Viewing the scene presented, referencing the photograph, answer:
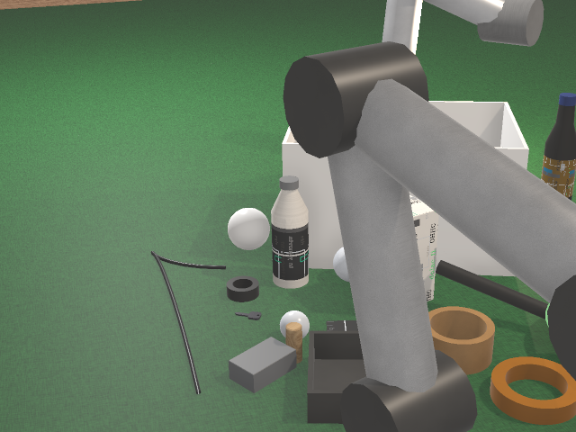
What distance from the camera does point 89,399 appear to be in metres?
1.035

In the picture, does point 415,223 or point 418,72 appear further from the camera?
point 415,223

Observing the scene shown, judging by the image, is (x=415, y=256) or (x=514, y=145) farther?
(x=514, y=145)

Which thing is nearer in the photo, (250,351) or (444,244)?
(250,351)

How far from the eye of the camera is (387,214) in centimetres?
68.9

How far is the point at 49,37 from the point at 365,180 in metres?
2.793

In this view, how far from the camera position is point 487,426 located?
972 mm

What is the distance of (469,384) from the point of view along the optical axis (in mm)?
742

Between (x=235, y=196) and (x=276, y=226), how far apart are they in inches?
16.01

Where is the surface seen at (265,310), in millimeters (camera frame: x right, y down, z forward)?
(-34, 144, 1232)

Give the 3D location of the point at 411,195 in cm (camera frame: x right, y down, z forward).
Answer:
(19.7, -3.2, 127.9)

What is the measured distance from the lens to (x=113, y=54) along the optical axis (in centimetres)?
288.9

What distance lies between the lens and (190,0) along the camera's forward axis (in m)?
3.972

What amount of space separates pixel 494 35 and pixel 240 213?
63.2 centimetres

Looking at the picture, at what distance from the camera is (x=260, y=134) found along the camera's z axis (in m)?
2.017

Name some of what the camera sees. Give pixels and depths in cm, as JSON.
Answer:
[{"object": "block", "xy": [262, 364], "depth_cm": 104.7}]

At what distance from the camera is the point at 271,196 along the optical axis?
5.397 feet

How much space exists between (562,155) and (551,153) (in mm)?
21
